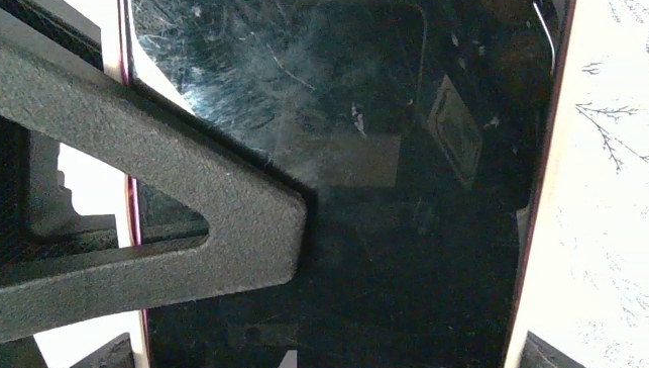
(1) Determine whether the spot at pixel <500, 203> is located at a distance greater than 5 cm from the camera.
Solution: Yes.
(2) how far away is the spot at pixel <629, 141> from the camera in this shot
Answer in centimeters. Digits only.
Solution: 19.4
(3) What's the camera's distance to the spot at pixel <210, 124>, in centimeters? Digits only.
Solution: 7.6
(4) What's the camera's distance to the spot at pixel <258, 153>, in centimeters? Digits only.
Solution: 7.7
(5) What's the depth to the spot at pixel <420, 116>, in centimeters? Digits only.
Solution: 7.7
